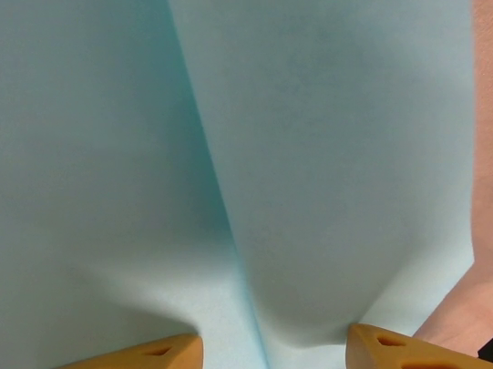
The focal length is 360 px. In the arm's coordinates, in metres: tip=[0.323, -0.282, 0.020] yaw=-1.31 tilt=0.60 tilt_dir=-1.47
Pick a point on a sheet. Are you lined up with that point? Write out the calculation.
Sheet: at (250, 159)
Where the gripper would land, going straight down: (252, 323)
Gap right in the picture ≈ 0.000 m
Gap up in the picture ≈ 0.049 m
Picture right, in the arm's axes = (cos(yaw), sin(yaw)) = (cos(-1.31), sin(-1.31)) = (0.258, -0.966)
Picture up, in the arm's axes = (-sin(yaw), cos(yaw)) = (0.966, 0.258)
Move = gap right · picture right + gap up · picture up = 0.000 · (0.258, -0.966) + 0.049 · (0.966, 0.258) = (0.047, 0.013) m
Target = tip + move = (0.323, -0.282) + (0.047, 0.013) = (0.370, -0.269) m
Distance to move = √(0.047² + 0.013²) = 0.049 m
Lined up (within 0.02 m)? 0.049 ≥ 0.02, so no
